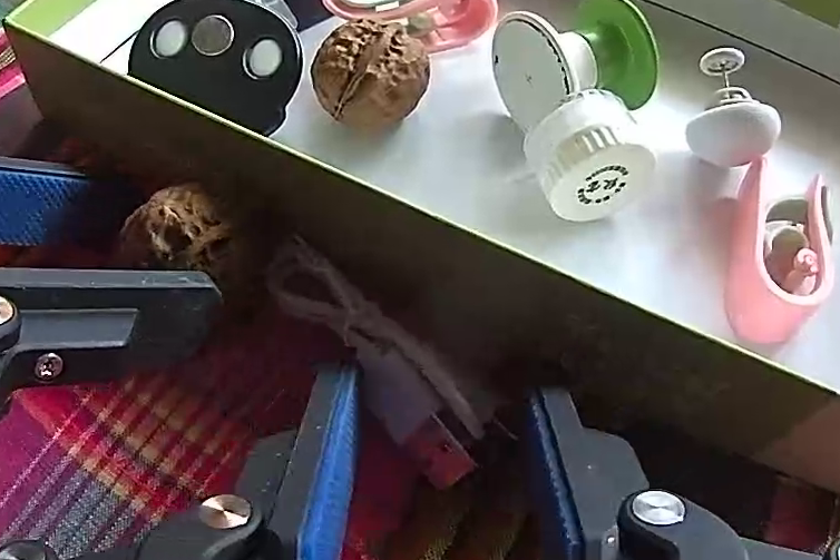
Q1. Hey, how wide's the white cap at (593, 161)? Tell me briefly.
A1. 2.5 cm or so.

Q2. What gripper opening do I need for the walnut at (370, 71)? Tell me briefly.
A2. About 2.8 cm, judging by the image.

Q3. What is the distance between the walnut at (370, 71) and the white cap at (593, 161), measured point to point? Tell me briefly.
A3. Straight line: 5.6 cm.

